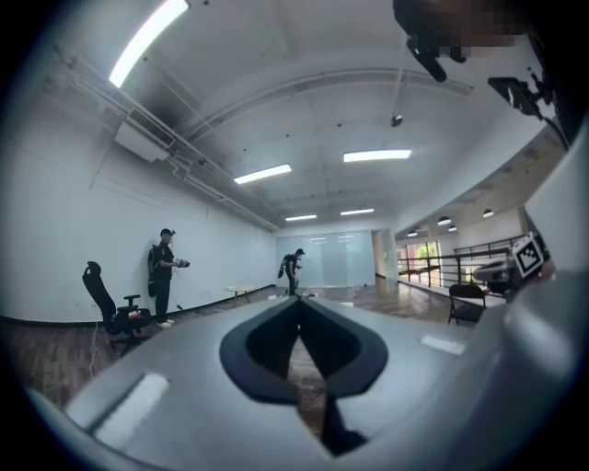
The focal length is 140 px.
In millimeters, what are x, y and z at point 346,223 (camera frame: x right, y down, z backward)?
(2034, -341, -5430)

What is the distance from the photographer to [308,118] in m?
1.99

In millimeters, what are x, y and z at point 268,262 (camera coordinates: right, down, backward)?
(-1119, 1258, -5477)

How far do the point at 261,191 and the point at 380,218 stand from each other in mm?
4644

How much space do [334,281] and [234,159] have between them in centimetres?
521.3

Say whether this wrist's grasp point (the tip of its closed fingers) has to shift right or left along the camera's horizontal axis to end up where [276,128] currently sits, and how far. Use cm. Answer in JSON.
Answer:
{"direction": "left", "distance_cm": 35.9}

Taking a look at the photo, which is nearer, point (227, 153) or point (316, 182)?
point (227, 153)

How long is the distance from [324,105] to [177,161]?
257.9 centimetres

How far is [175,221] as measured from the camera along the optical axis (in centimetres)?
224.8

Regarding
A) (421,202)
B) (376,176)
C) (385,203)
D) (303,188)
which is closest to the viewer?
(421,202)

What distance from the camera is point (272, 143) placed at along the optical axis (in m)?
2.52

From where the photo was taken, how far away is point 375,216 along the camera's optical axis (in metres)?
5.16

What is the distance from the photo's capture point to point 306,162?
3.17 m

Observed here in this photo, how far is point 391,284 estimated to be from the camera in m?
4.27

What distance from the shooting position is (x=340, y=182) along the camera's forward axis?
411.2cm

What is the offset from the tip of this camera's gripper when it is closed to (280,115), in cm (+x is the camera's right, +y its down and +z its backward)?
(-27.0, -198.1, -180.2)

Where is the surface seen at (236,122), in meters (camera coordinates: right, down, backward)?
(-1.019, -1.881, -1.942)

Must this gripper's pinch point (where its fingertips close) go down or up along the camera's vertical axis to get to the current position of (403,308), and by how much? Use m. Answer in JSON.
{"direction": "down", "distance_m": 1.471}

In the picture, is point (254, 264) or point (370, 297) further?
point (254, 264)

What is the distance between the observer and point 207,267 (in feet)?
9.52

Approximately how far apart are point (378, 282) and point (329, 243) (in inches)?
101.11

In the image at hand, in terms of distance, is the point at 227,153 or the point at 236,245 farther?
the point at 236,245

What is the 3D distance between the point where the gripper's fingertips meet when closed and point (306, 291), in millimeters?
5100

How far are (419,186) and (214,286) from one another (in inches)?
232.60

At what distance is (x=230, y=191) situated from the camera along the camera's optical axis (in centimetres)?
371.5

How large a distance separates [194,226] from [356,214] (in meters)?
5.44

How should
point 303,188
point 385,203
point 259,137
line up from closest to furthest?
point 259,137, point 303,188, point 385,203
